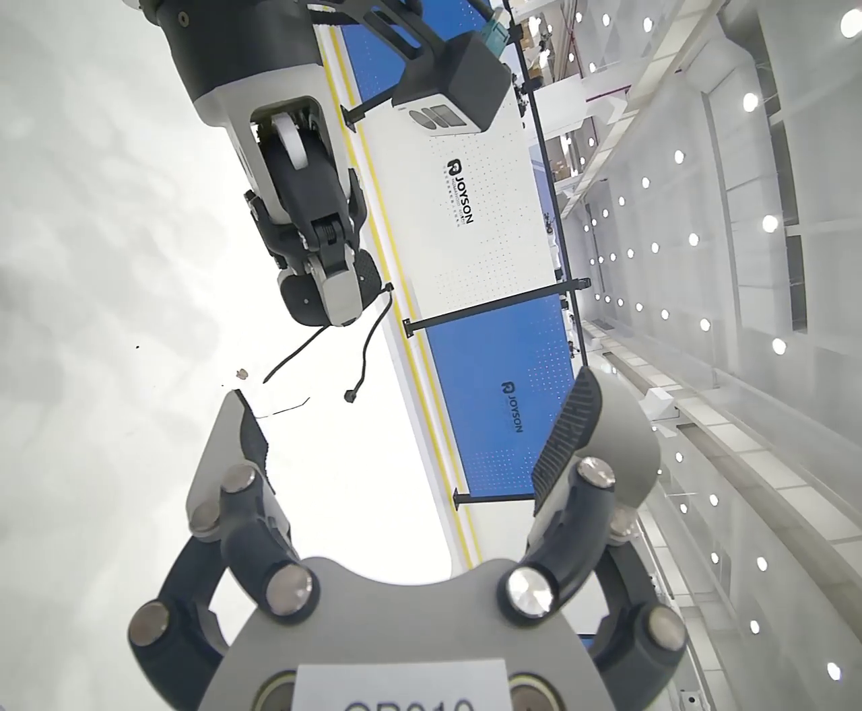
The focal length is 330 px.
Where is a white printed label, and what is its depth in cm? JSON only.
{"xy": [441, 685], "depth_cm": 4.6}
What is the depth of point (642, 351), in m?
5.660
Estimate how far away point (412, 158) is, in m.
1.618
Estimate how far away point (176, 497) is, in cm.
25.1
